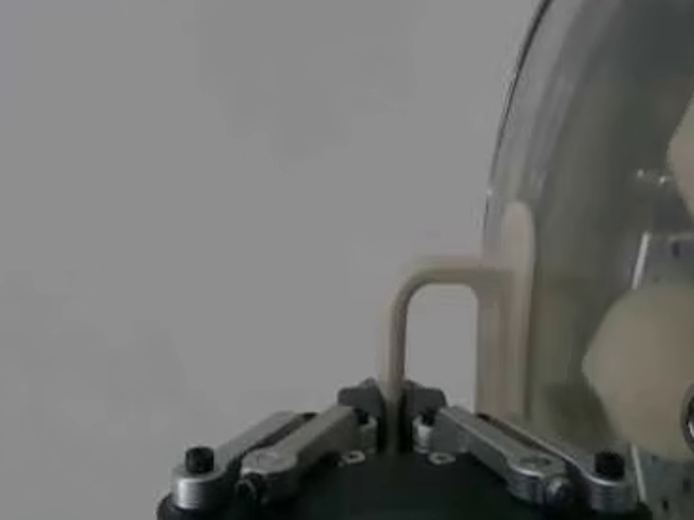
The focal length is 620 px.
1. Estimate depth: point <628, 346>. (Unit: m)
Somewhere near 0.271 m.
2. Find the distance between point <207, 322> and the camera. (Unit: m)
I'd say 0.537 m.
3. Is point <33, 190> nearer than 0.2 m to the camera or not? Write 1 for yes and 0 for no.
0
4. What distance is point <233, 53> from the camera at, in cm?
Estimated at 52.5 cm.
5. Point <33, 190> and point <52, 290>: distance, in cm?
roughly 8.7 cm
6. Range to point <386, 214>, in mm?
It's about 539 mm away.
